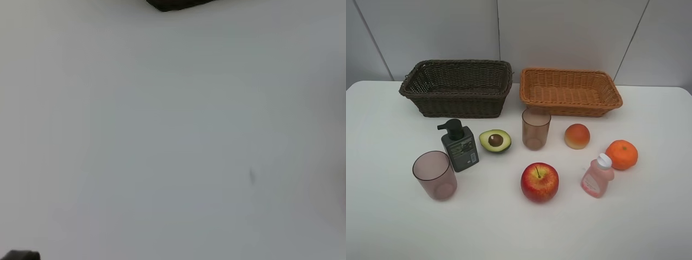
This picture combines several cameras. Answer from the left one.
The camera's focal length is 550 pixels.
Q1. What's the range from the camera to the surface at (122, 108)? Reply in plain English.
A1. 44.5 cm from the camera.

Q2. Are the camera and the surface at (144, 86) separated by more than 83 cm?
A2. no

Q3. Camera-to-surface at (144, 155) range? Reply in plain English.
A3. Its depth is about 41.6 cm.

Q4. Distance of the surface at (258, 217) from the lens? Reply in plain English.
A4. 37.7 cm from the camera.

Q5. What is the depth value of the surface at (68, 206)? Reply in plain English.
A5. Somewhere near 39.7 cm.

